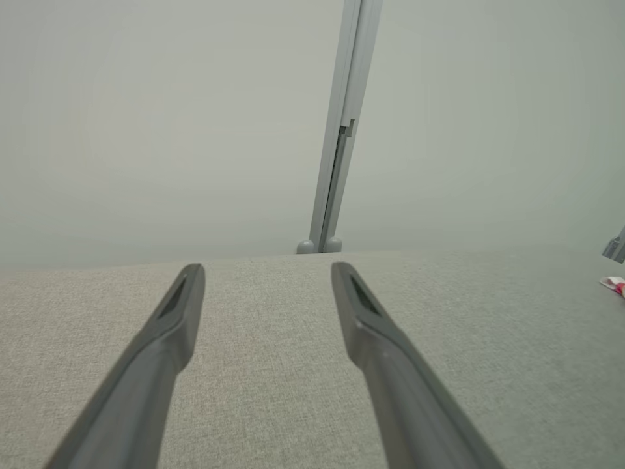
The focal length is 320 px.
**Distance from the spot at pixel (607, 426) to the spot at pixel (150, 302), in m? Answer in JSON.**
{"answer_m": 0.374}

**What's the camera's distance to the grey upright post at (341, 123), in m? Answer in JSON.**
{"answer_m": 0.644}

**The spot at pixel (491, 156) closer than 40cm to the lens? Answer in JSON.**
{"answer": false}

